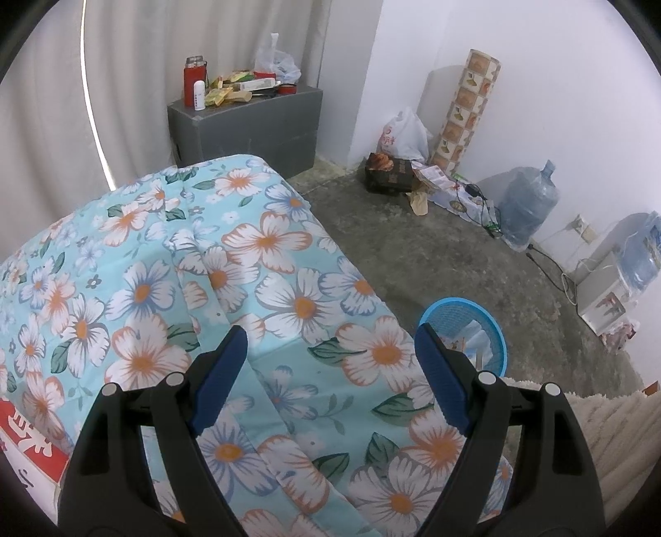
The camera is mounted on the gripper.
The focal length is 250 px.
The photo places the spot at pixel (x=340, y=391) at a depth of 0.151 m.
The camera sees the spot at pixel (x=151, y=248) at a depth of 0.182 m.
The camera's distance to the spot at pixel (x=186, y=280) comes out to 0.174 m.
Of the spot at pixel (x=542, y=231) and the spot at pixel (x=367, y=263), the lower depth value goes to the spot at pixel (x=367, y=263).
The spot at pixel (x=203, y=371) has a depth from the camera of 0.073 m.
Along the camera's viewing axis, the spot at pixel (x=383, y=188) is 1.071 m out.
